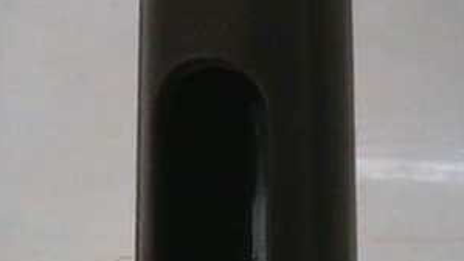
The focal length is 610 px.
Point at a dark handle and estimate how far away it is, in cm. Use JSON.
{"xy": [241, 8], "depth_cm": 5.3}
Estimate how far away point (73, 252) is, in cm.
26.8
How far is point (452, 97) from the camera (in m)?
0.180
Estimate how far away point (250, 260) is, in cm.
5.8
